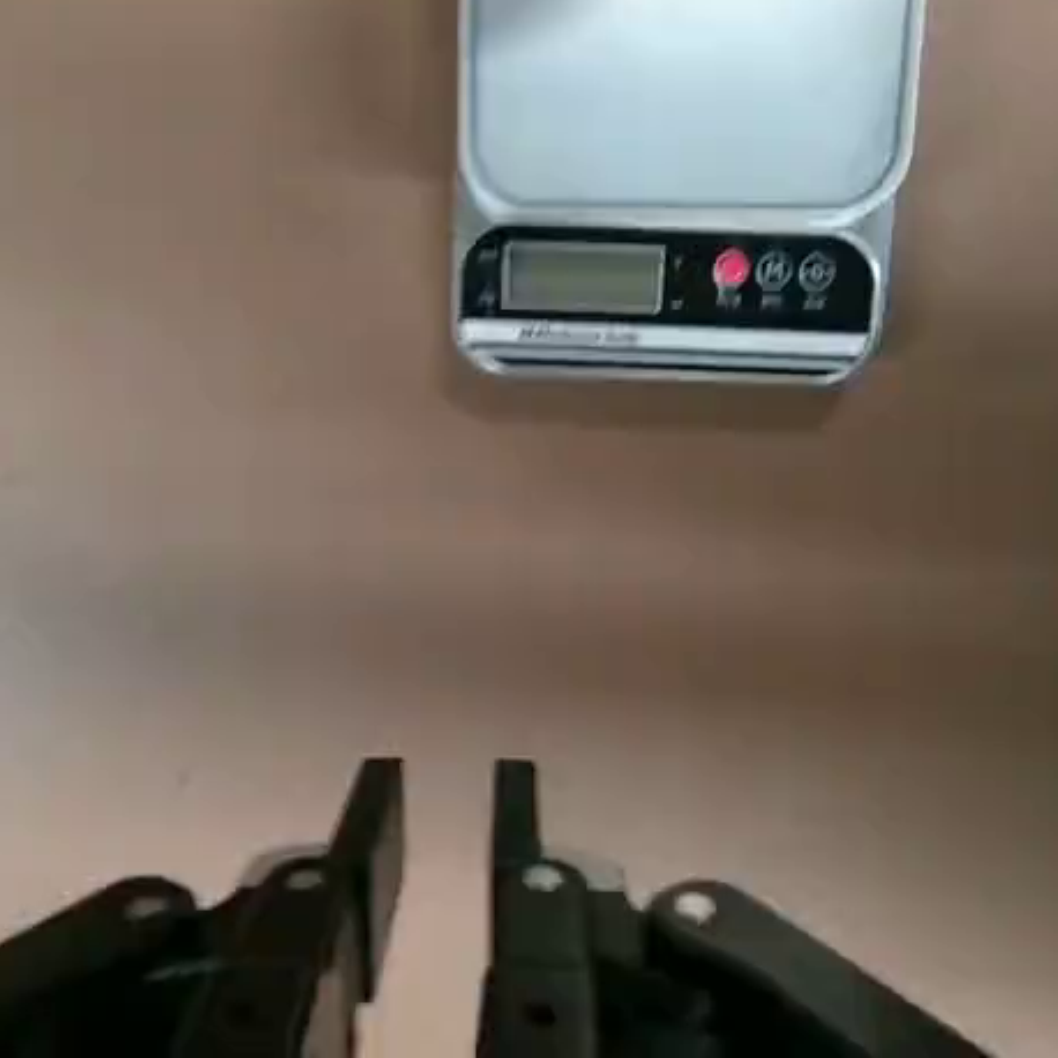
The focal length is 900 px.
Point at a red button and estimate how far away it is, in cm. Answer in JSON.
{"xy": [733, 266], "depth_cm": 30.6}
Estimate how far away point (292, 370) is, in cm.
34.1
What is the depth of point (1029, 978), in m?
0.371
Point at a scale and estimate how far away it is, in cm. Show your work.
Position in the image: (687, 121)
Opposite edges: (461, 160), (907, 165)
Size in the image = sqrt((907 - 461)^2 + (165 - 160)^2) = 446 px
Physical size: about 14.2 cm
Distance = focal length * physical size / size in the image = 900 * 14.2 / 446 = 28.7 cm
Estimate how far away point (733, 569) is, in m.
0.345
